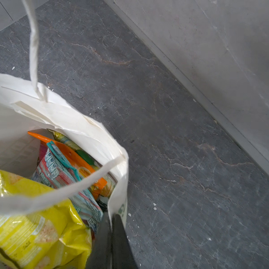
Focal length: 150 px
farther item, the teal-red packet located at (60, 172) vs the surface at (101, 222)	the teal-red packet located at (60, 172)
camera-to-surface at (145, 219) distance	0.297 m
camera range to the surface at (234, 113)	0.345 m
